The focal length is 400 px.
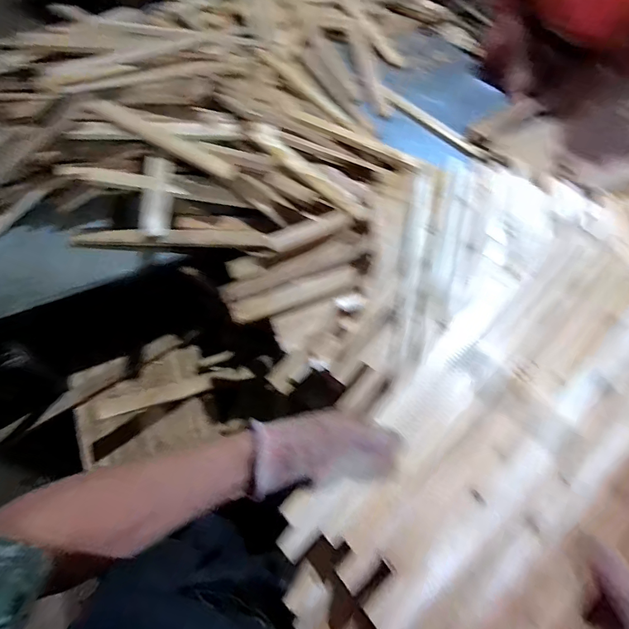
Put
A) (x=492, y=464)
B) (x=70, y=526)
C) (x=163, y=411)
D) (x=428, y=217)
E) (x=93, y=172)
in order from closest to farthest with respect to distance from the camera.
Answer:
(x=70, y=526)
(x=492, y=464)
(x=428, y=217)
(x=93, y=172)
(x=163, y=411)

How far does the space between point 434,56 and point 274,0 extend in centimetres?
62.3

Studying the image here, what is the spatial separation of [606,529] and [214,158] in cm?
87.8

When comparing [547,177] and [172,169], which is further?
[172,169]

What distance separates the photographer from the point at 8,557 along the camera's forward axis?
0.277m

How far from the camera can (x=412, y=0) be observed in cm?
147.4

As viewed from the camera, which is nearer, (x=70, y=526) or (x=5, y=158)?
(x=70, y=526)

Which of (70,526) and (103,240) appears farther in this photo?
(103,240)

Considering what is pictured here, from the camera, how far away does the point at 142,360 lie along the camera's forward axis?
3.363 ft

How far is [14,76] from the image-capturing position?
98.2 centimetres

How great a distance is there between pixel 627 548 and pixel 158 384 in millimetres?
919

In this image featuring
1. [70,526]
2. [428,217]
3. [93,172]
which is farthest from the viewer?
[93,172]

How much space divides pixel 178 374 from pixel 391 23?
149.3 centimetres

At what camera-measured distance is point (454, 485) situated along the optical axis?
0.402 m

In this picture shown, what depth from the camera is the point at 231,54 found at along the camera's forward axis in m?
1.045

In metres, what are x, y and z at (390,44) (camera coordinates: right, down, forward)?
(0.279, -0.999, 1.397)

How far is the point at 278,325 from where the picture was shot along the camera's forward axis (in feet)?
2.569

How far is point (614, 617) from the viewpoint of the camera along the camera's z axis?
351 mm

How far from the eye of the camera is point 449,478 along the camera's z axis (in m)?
0.405

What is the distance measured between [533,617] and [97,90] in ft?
3.738

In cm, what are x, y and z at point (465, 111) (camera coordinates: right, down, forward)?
(55.6, -75.4, 144.0)

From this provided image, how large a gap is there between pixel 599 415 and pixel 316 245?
0.579 metres

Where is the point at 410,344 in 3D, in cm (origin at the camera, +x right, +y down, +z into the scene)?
(12.7, 3.7, 55.3)
